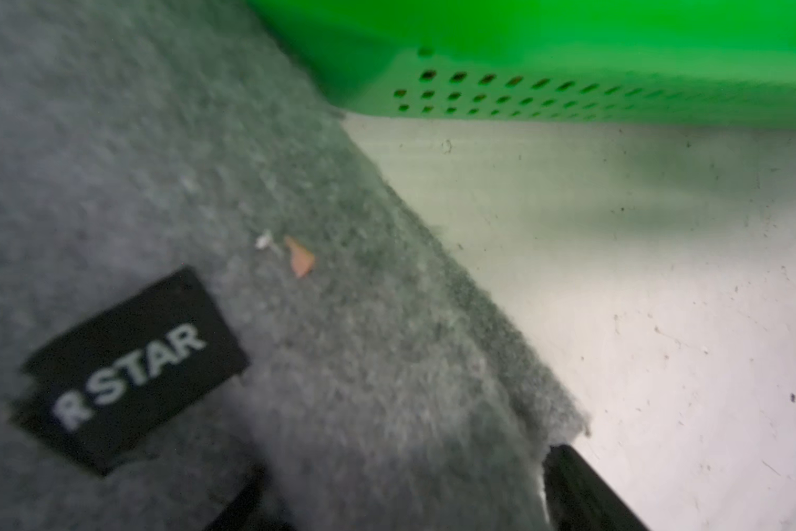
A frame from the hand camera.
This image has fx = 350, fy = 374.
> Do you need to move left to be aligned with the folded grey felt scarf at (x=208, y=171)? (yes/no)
Yes
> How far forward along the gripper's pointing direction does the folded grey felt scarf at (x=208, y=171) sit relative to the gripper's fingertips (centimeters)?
1.1 centimeters
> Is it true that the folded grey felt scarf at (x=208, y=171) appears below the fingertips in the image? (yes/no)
No
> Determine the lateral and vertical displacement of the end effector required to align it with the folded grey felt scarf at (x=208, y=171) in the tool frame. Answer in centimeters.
4.7 centimeters to the left, 7.1 centimeters up
